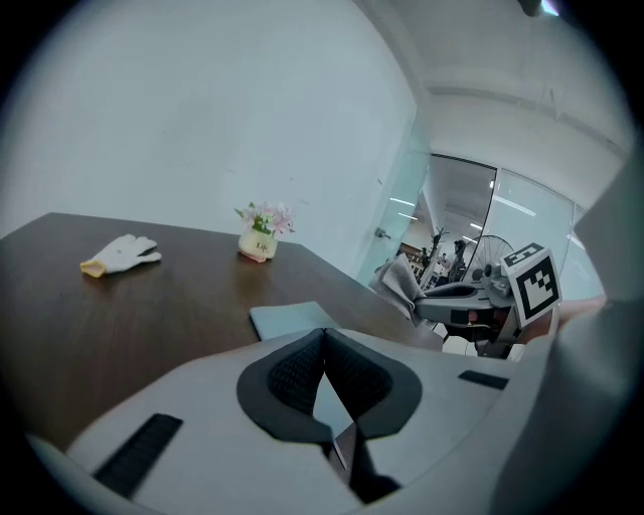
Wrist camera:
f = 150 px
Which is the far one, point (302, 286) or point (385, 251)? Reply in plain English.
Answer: It would be point (385, 251).
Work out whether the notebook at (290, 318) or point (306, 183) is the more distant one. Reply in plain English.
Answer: I think point (306, 183).
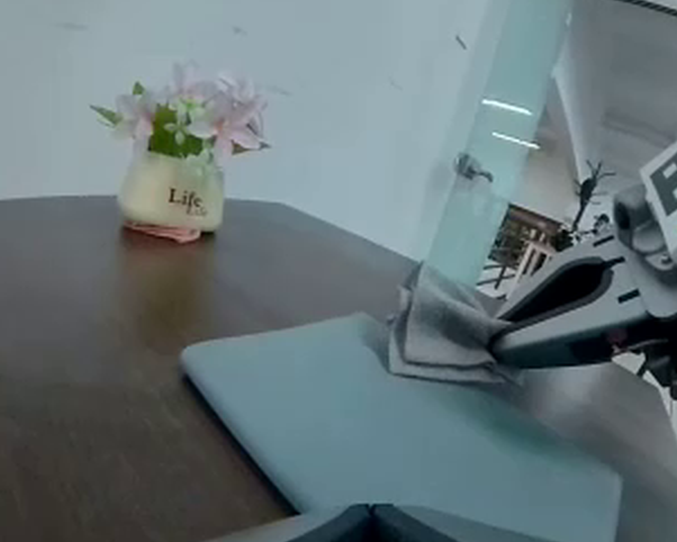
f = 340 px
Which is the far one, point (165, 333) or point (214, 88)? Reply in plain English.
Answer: It would be point (214, 88).
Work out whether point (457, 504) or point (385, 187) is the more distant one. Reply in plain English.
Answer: I think point (385, 187).
